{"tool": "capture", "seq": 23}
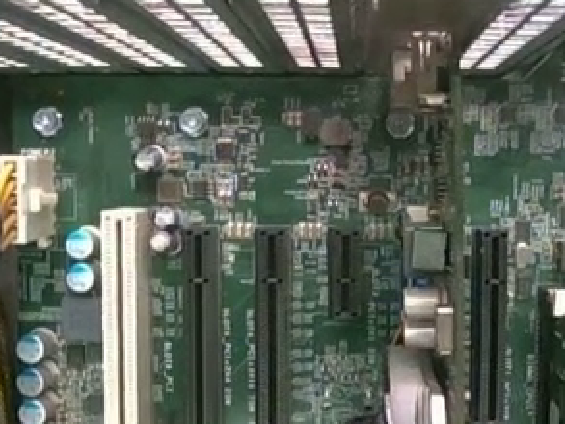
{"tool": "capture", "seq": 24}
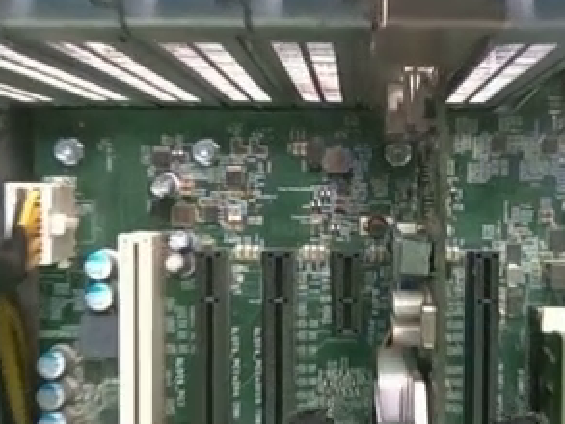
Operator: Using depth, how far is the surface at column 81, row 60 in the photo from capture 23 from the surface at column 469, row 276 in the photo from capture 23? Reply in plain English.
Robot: The surface at column 469, row 276 in the photo from capture 23 lies at a distance from the surface at column 81, row 60 in the photo from capture 23 of about 11.9 cm.
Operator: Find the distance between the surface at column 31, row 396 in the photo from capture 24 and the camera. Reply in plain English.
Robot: The distance from the camera to the surface at column 31, row 396 in the photo from capture 24 is 23.7 cm.
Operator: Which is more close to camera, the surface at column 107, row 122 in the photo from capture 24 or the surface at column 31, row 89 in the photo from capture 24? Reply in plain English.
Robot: Of the surface at column 107, row 122 in the photo from capture 24 and the surface at column 31, row 89 in the photo from capture 24, the lower depth value goes to the surface at column 31, row 89 in the photo from capture 24.
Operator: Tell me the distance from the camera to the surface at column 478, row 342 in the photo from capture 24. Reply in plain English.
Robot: The surface at column 478, row 342 in the photo from capture 24 is at a depth of 22.1 cm.
